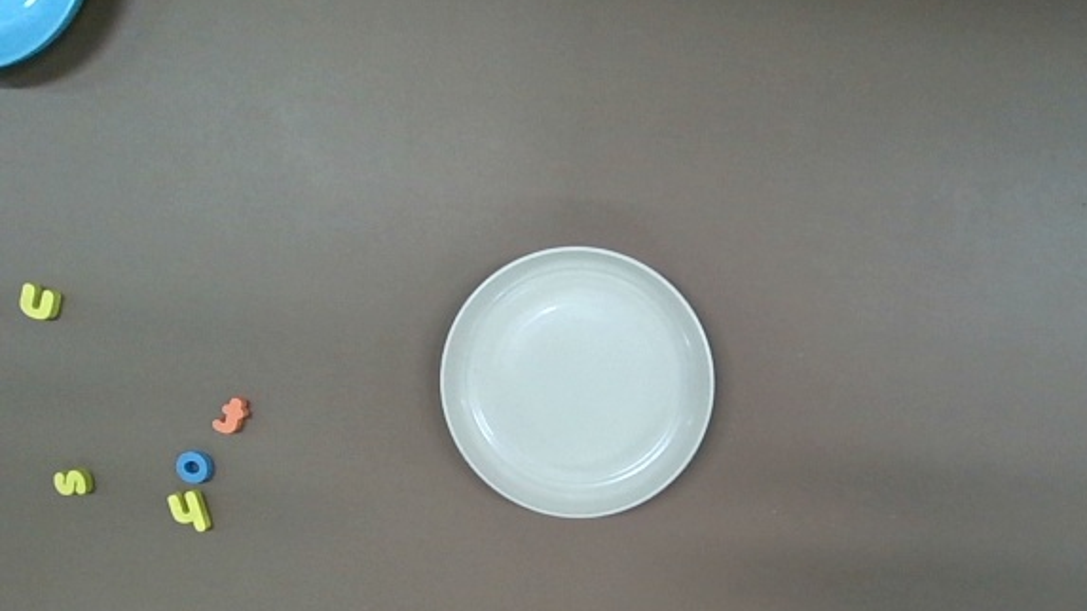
Is the beige plate more than 500 mm in width? Return a boolean.
False
Give me the depth of the beige plate. (in millimeters)
556 mm
